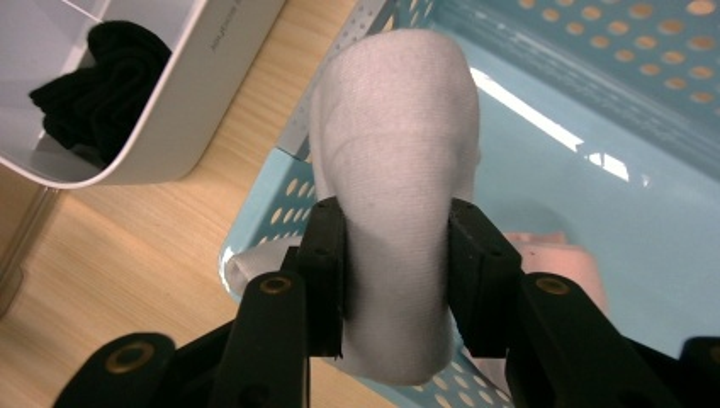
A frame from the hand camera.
**How far does the camera sit from the black sock at (106, 84)? Tell me briefly.**
0.172 m.

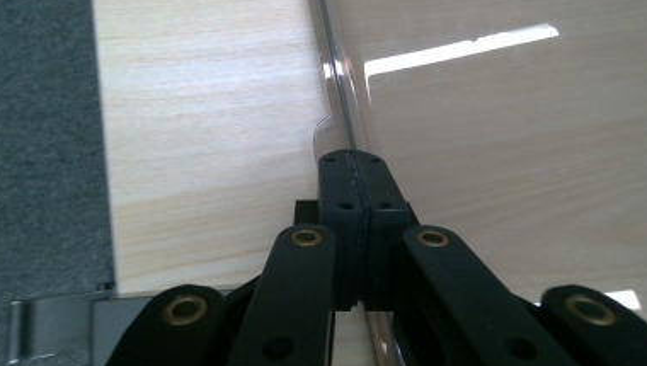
**How far does the camera sit from the surface at (213, 273)? Tell me briefly.**
0.115 m.

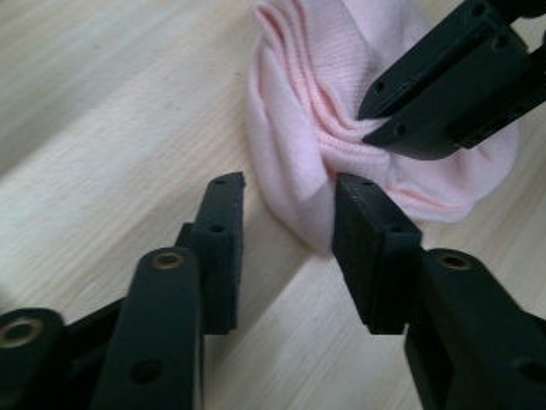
**How far does the camera sit from the sock at (304, 103)? Tell me briefly.**
0.109 m.

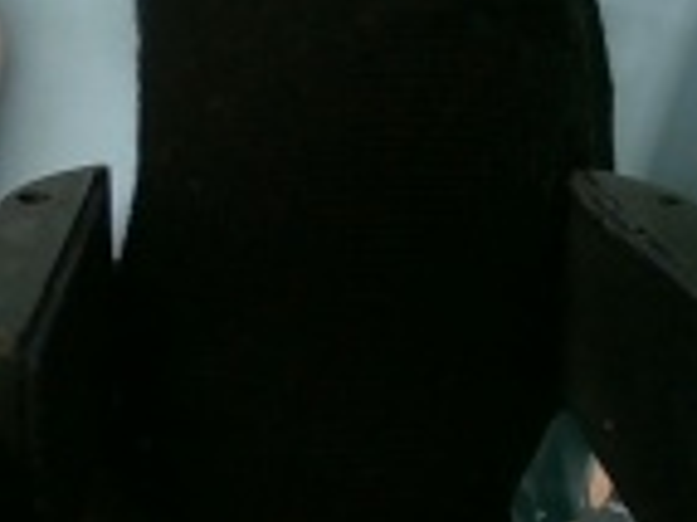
**How far does the camera sit from the surface at (636, 226)? Tell me briefly.**
0.088 m.

